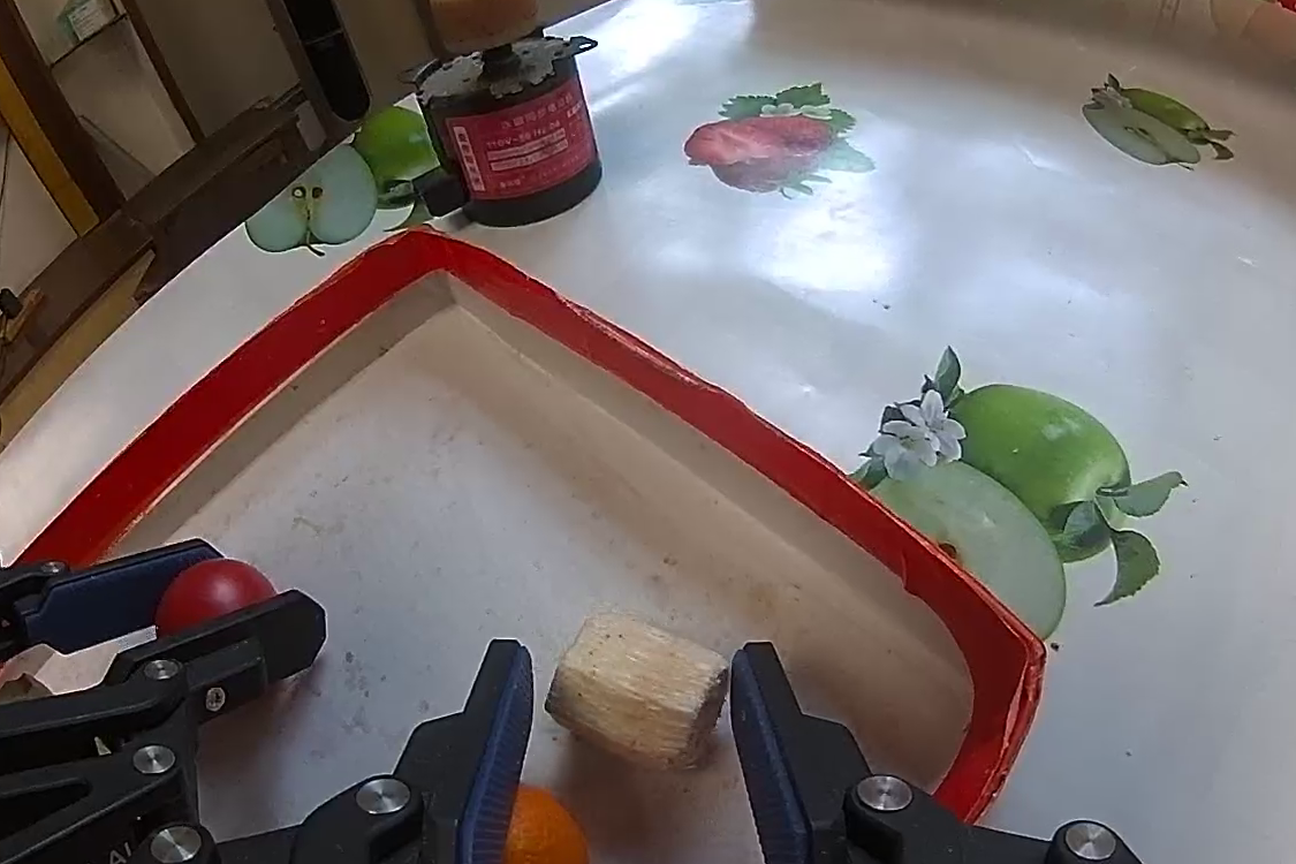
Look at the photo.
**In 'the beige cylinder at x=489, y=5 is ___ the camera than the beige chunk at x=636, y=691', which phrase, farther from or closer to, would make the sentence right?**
farther from

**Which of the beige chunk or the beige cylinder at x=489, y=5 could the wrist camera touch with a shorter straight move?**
the beige chunk

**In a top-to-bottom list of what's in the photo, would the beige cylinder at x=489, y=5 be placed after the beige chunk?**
no

